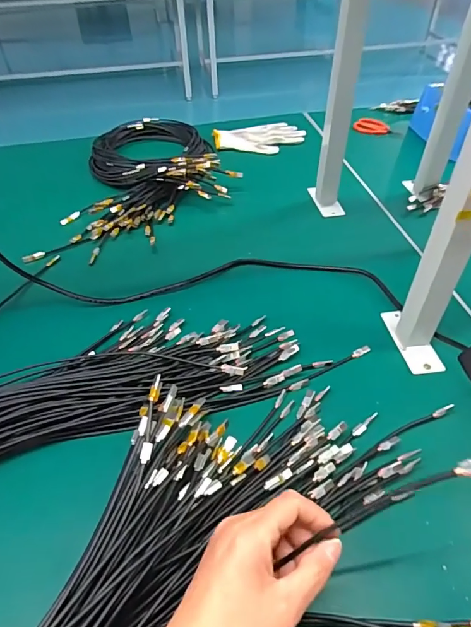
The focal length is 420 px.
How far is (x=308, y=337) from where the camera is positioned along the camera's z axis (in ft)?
1.706

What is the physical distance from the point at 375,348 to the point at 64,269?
45.4 centimetres

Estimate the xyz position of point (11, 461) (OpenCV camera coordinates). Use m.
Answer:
(-0.234, 0.155, 0.436)

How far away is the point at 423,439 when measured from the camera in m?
0.402

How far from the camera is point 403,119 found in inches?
41.08

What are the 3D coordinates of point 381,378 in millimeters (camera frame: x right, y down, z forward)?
(164, 74, 472)

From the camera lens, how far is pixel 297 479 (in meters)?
0.376

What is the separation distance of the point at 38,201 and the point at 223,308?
682 millimetres

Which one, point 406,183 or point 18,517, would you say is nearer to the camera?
point 18,517

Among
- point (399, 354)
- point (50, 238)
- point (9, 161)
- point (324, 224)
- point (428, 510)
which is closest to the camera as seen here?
point (428, 510)

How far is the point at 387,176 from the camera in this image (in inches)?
32.82

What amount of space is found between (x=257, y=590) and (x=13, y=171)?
1.000 meters

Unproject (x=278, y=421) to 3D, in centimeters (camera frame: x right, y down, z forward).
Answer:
(4.5, 11.2, 43.4)

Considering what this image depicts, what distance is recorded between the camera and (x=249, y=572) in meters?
0.238

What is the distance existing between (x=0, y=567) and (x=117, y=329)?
274mm

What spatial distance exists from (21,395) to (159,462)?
0.191 m

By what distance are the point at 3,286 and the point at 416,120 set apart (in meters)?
0.931

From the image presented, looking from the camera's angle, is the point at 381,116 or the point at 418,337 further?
the point at 381,116

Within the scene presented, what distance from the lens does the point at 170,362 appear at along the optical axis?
46.8cm

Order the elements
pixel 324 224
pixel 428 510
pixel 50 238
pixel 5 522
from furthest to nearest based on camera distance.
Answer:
pixel 50 238, pixel 324 224, pixel 5 522, pixel 428 510

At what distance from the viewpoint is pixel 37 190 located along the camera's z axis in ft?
3.304

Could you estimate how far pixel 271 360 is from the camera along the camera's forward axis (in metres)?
0.486

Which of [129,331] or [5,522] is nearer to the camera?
[5,522]
